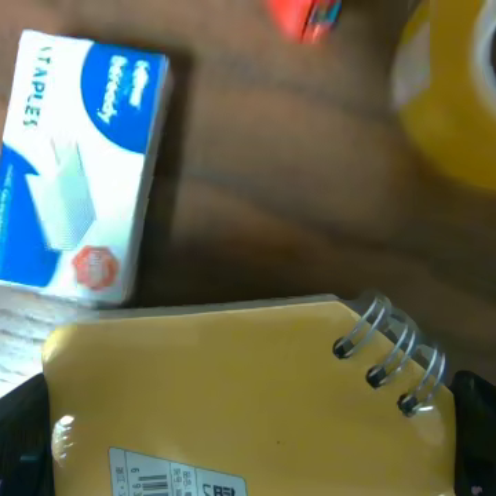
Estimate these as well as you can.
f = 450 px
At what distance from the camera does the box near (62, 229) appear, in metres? approx. 0.088 m
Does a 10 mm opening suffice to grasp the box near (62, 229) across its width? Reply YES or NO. NO
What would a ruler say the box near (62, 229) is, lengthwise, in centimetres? approx. 5.1 cm
